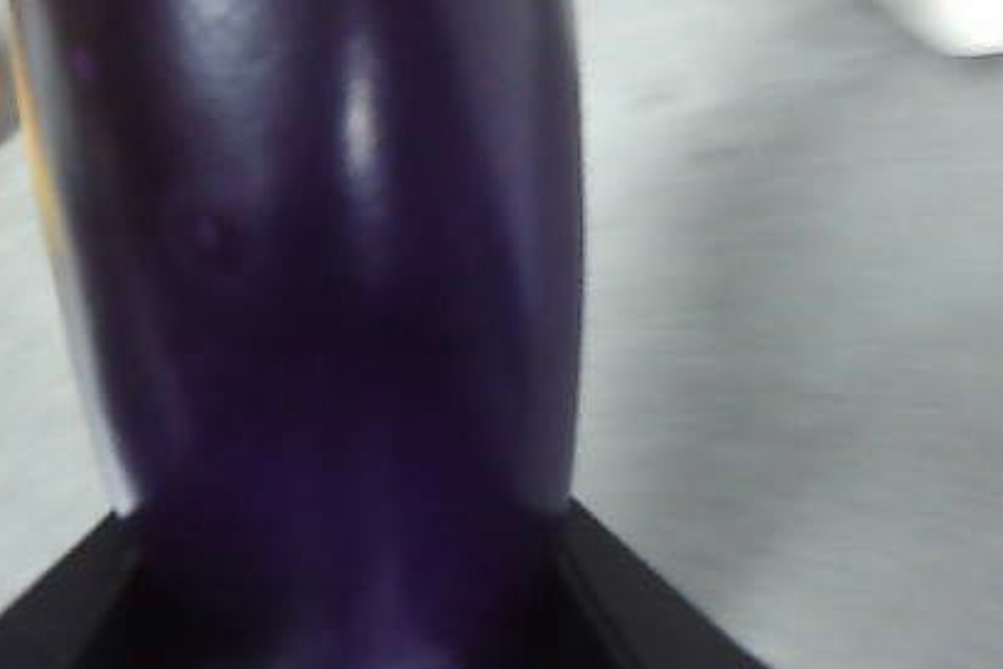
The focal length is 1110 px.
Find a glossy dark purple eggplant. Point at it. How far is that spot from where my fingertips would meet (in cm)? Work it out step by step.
Where the fingertips would meet: at (350, 518), depth ≈ 12.3 cm
Glossy dark purple eggplant: at (296, 158), depth ≈ 7.1 cm
Forward = object depth − fingertip depth = 7.1 − 12.3 = -5.2 cm
Right of the fingertips ≈ -0.4 cm
Down from the fingertips ≈ -3.6 cm
Straight-line distance = √(forward² + right² + down²) = √((-5.2)² + (-0.4)² + (-3.6)²) = 6.3 cm
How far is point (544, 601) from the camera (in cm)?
9.5
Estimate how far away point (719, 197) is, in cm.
32.1
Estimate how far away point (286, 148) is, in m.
0.071
